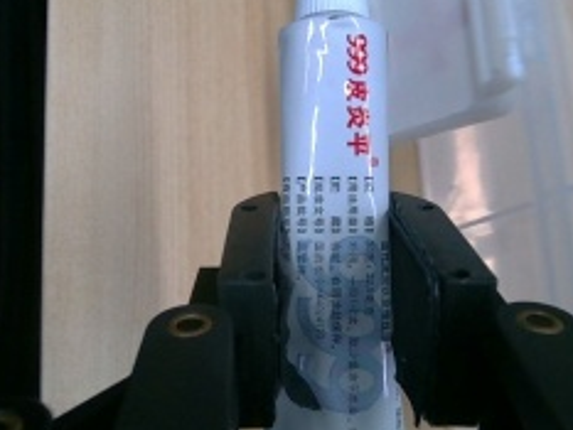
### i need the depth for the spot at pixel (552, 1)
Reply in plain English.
The spot at pixel (552, 1) appears at a camera distance of 25.0 cm.

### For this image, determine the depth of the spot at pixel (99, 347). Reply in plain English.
By my estimate, the spot at pixel (99, 347) is 20.4 cm from the camera.

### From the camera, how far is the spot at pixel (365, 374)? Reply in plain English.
Along the camera's viewing axis, the spot at pixel (365, 374) is 9.2 cm out.

